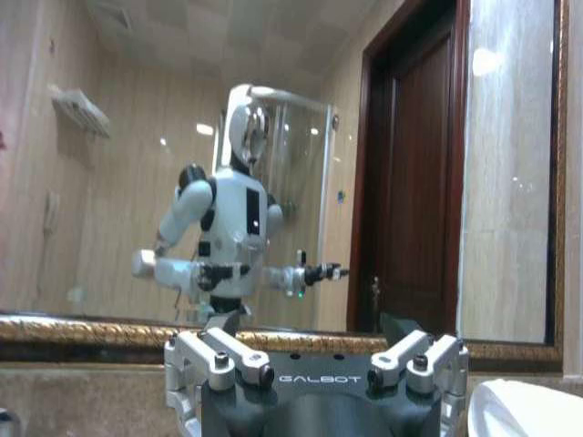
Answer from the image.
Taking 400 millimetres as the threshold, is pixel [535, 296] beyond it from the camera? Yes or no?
yes
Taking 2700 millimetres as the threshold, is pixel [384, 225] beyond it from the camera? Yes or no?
no
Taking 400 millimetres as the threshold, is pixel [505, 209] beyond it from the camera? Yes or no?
yes
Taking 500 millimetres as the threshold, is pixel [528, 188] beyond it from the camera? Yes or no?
yes
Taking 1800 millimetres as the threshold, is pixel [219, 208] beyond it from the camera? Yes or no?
no
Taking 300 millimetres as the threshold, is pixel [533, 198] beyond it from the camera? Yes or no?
yes
